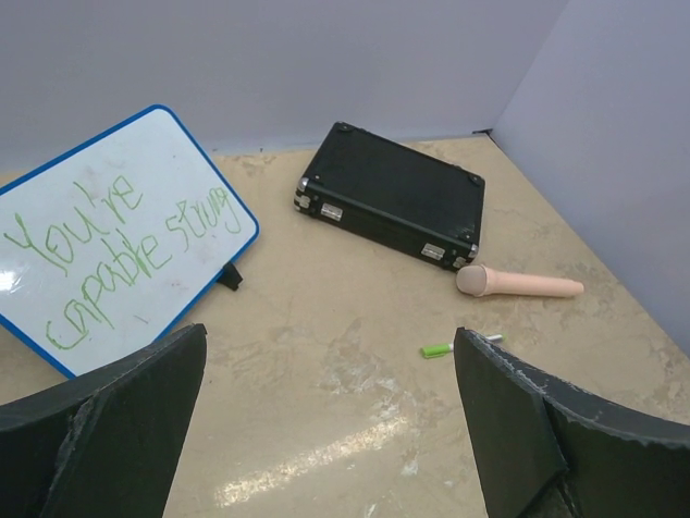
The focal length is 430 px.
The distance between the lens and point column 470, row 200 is 718 mm.
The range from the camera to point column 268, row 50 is 662 mm.
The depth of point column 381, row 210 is 648 mm.
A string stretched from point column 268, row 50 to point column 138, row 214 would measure 345 mm.
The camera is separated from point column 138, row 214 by 488 mm.
